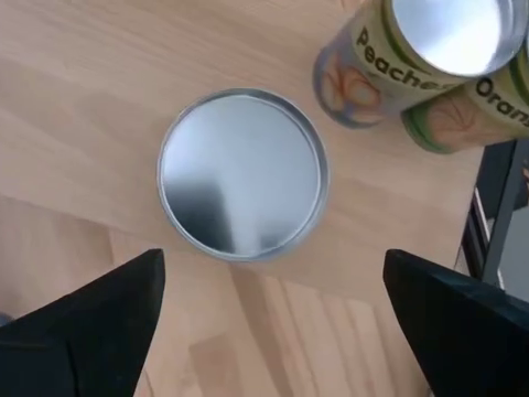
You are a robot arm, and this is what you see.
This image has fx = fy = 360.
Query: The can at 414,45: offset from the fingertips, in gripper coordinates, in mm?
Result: Right 66 mm, up 65 mm, forward 79 mm.
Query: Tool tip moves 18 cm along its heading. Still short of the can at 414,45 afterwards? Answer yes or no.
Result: No.
